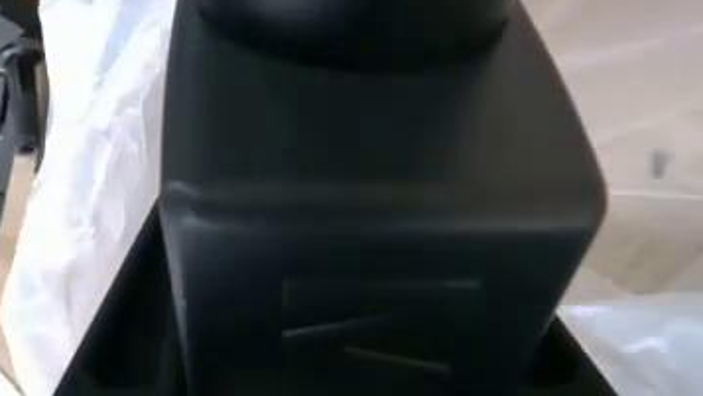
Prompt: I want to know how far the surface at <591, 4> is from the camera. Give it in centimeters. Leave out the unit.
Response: 21.0

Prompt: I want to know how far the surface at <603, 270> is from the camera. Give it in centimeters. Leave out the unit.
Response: 19.0

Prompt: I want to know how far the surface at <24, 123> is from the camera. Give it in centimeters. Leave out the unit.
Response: 63.4

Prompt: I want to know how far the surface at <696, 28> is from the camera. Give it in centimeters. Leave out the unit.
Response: 19.1

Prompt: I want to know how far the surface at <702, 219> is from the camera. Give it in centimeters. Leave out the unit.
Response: 17.7

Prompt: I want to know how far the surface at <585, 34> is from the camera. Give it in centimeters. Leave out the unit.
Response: 20.9

